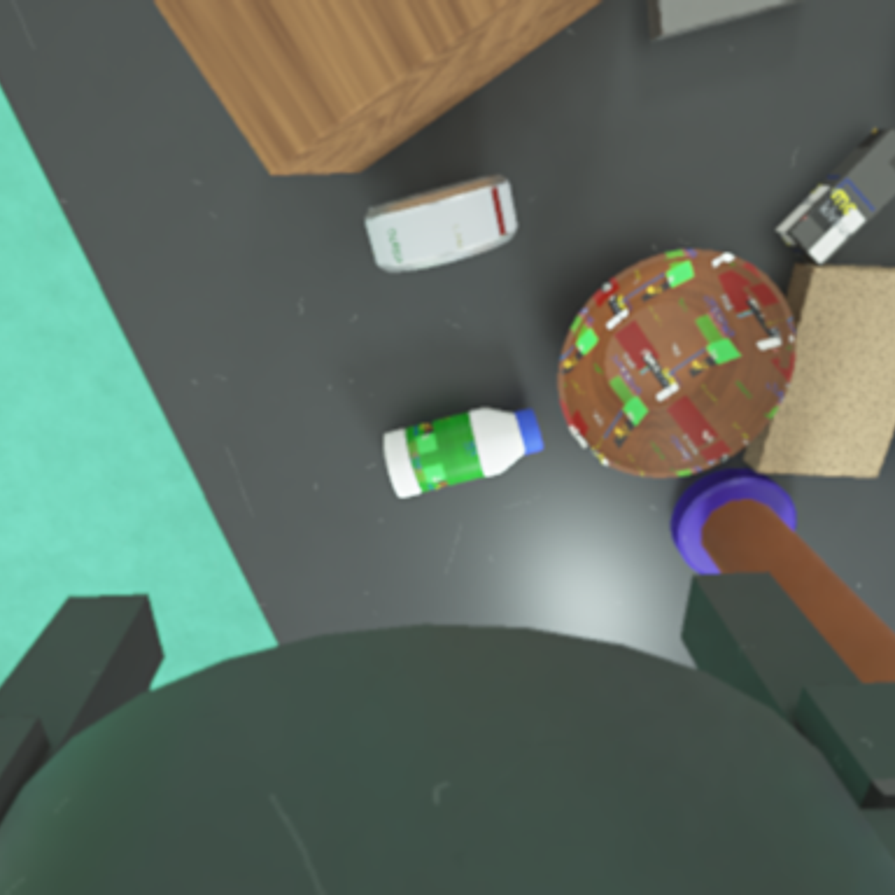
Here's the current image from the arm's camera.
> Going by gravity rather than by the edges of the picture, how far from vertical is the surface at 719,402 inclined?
~47°
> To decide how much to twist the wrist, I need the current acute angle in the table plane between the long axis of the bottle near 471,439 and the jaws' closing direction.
~15°
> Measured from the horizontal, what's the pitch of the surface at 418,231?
~18°
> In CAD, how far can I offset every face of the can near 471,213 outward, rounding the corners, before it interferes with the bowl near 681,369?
~0.06 metres
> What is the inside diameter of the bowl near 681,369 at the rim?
~0.15 metres
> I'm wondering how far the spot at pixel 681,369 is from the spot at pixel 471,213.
~0.20 metres
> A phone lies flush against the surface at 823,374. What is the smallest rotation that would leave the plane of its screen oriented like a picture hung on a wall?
~90°
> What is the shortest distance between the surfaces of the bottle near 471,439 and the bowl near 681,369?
~0.02 metres
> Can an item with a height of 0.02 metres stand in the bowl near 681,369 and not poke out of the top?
yep
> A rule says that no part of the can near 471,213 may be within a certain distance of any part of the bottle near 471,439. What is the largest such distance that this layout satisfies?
~0.11 metres
